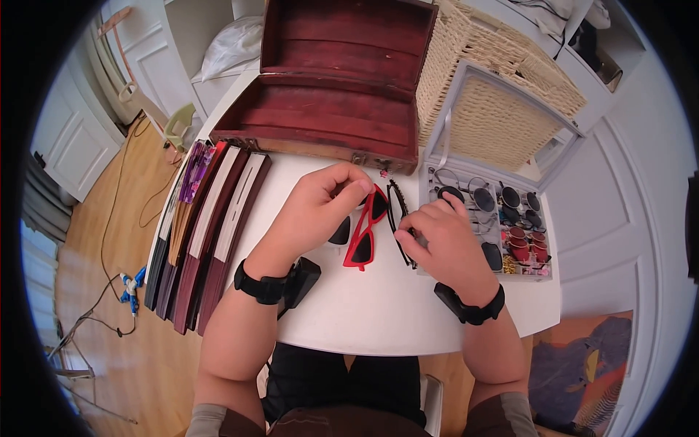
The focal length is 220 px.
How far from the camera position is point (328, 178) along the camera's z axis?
0.748ft

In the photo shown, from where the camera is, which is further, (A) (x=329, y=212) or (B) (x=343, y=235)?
(B) (x=343, y=235)

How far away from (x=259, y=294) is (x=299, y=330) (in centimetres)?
10.9

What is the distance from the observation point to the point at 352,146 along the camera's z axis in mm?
323

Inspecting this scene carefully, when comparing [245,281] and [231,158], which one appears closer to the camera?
[245,281]

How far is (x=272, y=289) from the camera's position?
22.9 centimetres

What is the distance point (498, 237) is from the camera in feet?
1.176

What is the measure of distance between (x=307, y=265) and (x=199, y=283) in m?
0.188

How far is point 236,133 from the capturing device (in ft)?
1.043

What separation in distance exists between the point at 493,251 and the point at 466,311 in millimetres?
144

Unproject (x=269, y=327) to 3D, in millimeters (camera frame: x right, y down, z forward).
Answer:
(-118, 126, 245)

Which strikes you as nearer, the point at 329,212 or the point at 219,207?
the point at 329,212

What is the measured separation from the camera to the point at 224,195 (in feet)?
1.007

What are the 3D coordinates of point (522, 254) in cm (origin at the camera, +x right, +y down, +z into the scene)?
(30.1, 5.2, 34.3)

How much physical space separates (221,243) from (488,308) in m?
0.398

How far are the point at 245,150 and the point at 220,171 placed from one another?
5.7cm

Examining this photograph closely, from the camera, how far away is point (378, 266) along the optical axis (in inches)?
13.41

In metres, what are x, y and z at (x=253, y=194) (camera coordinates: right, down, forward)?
(-0.184, -0.056, 0.342)

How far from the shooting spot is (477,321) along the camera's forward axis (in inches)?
9.83

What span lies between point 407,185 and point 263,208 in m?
0.255

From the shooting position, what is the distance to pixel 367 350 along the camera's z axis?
292 mm
